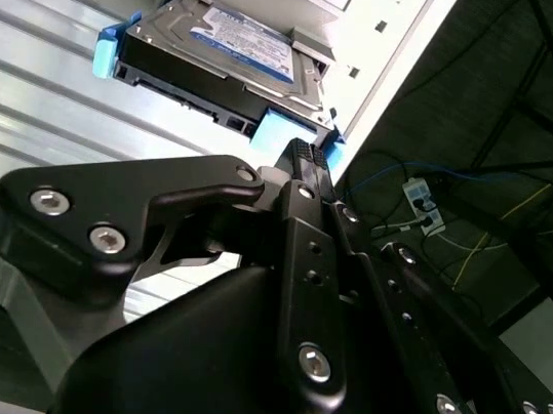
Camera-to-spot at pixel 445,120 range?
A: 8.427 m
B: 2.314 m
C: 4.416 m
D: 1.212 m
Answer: D
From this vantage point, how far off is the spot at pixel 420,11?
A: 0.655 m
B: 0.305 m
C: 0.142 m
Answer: B
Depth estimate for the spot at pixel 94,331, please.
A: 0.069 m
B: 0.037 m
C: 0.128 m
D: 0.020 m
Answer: A
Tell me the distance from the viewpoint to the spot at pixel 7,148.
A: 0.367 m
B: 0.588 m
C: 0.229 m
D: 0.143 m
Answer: A
